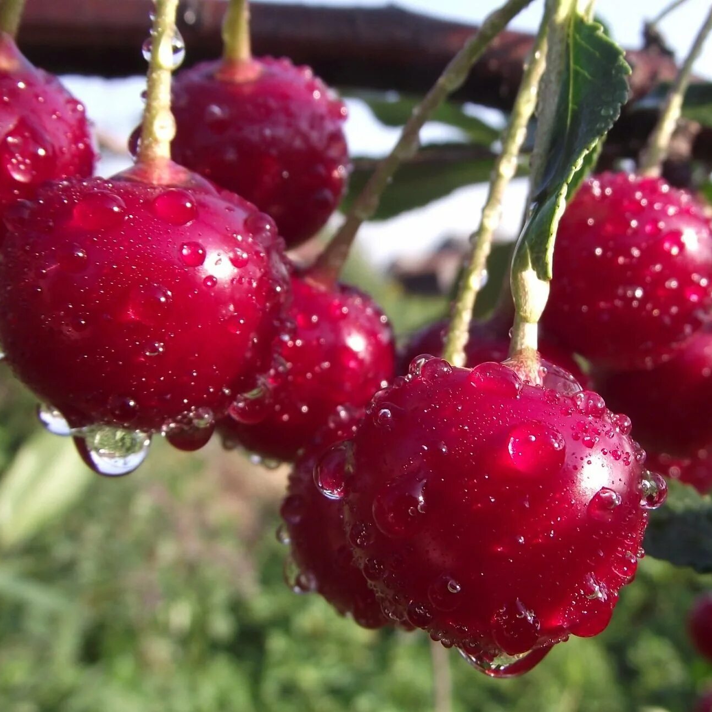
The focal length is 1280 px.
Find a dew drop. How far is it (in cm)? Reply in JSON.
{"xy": [116, 449], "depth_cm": 8.6}
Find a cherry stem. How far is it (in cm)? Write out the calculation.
Pixel: (494, 202)
Edges: (448, 360), (545, 19)
Size in pixels = √((545 − 448)² + (360 − 19)²) = 355 px
Physical size ≈ 2.2 cm
Distance from the camera = focal length × physical size ÷ size in pixels = 1280 × 2.2 ÷ 355 = 7.9 cm
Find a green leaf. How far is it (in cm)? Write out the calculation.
Pixel: (575, 131)
Edges: (534, 271), (601, 29)
Size in pixels = √((601 − 534)² + (271 − 29)²) = 251 px
Physical size ≈ 1.6 cm
Distance from the camera = focal length × physical size ÷ size in pixels = 1280 × 1.6 ÷ 251 = 8.2 cm
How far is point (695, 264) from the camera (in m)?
0.098
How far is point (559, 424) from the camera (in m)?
0.073
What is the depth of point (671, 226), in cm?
9.8
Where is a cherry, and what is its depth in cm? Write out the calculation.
Pixel: (494, 509)
Edges: (354, 439), (631, 579)
Size in pixels = √((631 − 354)² + (579 − 439)²) = 310 px
Physical size ≈ 1.8 cm
Distance from the camera = focal length × physical size ÷ size in pixels = 1280 × 1.8 ÷ 310 = 7.4 cm
